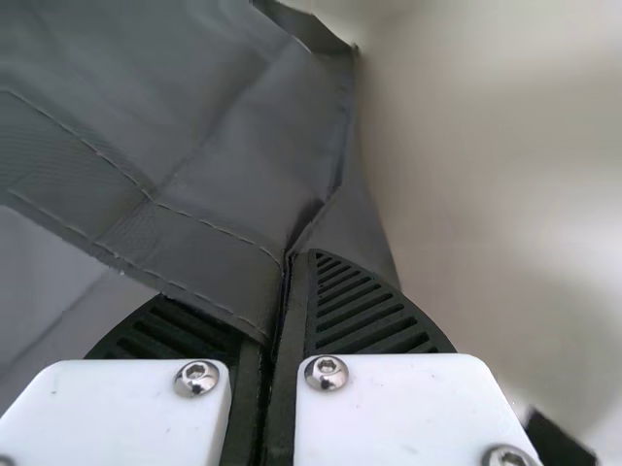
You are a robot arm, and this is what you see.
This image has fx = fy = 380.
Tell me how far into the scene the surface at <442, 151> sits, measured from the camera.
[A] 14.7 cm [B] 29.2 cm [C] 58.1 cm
[B]

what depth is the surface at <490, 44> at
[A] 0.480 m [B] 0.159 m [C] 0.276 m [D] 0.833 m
[C]

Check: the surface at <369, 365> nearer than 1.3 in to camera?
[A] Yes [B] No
[B]

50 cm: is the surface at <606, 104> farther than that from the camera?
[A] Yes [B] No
[B]

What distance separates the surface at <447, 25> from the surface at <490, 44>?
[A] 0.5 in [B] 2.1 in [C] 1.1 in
[B]

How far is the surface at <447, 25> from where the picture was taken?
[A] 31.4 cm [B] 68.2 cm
[A]

